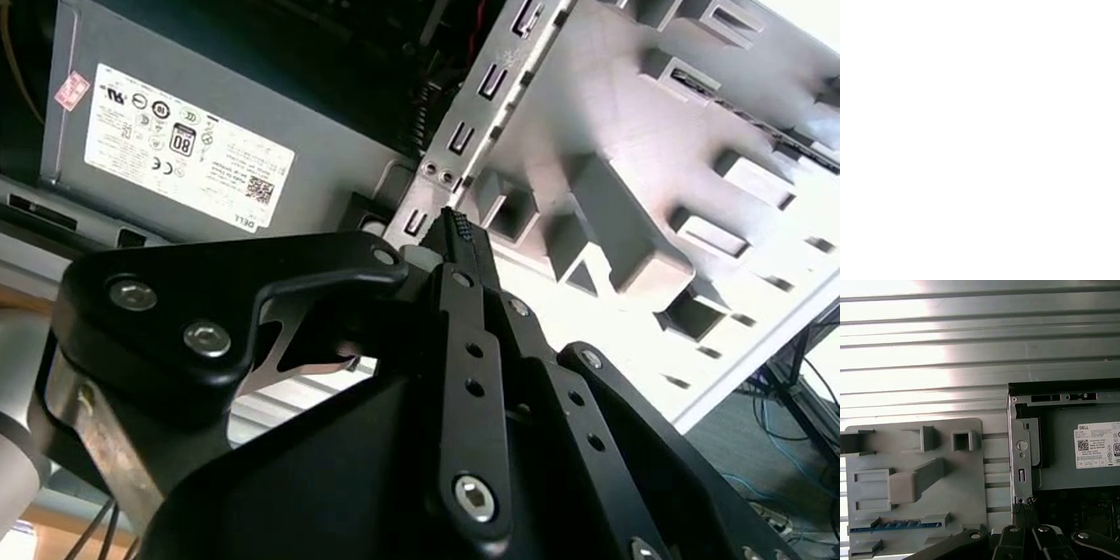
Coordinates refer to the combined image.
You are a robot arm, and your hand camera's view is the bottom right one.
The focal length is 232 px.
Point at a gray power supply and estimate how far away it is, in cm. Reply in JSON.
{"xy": [1098, 449], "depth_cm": 22.1}
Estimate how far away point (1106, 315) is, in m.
0.384
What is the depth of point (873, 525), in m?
0.345
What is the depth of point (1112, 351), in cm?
38.3
